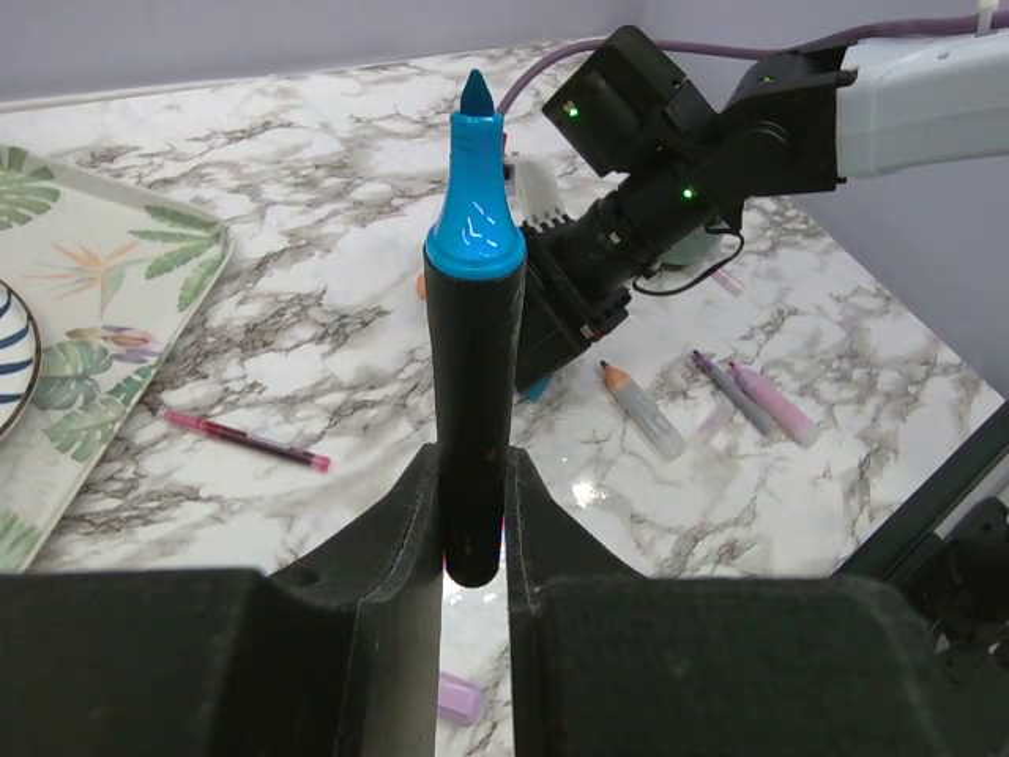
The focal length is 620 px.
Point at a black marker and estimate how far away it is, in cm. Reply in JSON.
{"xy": [475, 248], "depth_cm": 9.3}
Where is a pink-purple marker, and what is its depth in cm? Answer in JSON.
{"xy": [751, 382], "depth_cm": 57.4}
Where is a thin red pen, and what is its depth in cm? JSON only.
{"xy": [186, 421], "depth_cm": 41.9}
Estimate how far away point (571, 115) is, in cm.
37.0
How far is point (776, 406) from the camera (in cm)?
56.8
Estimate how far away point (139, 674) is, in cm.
3.1
